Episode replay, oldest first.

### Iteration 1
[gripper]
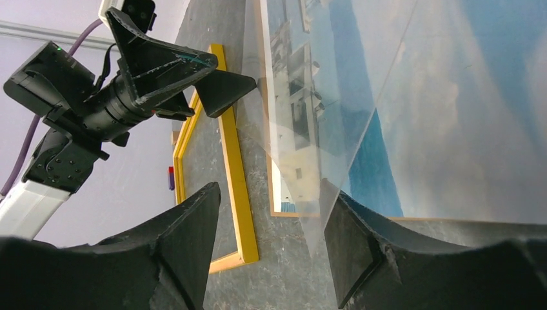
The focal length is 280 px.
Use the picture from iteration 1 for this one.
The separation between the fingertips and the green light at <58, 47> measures 29.3 cm.

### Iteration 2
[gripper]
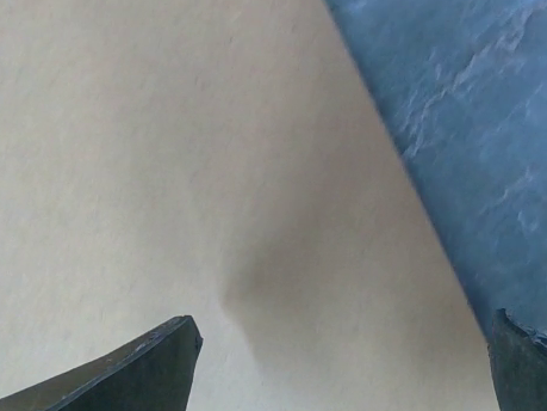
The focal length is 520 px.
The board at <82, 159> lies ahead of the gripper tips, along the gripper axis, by 5.3 cm.

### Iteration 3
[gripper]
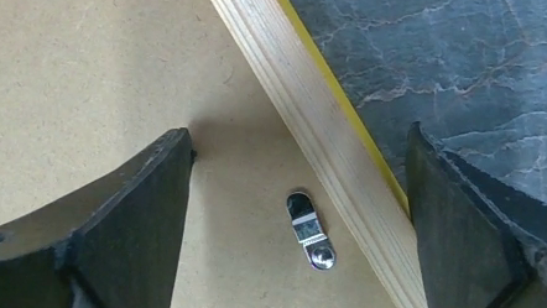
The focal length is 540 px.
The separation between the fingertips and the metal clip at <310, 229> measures 2.6 cm.

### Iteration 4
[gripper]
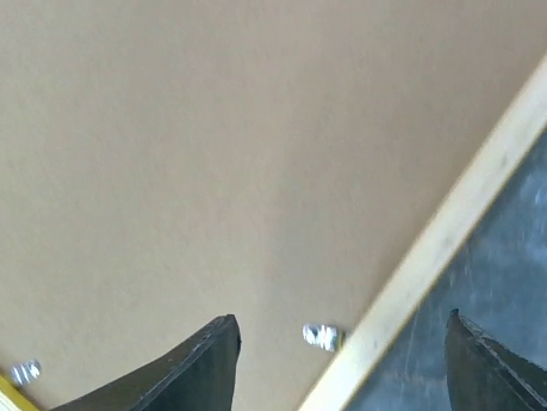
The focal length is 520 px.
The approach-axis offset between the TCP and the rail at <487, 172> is 8.6 cm.
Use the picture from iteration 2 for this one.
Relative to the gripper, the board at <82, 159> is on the left.
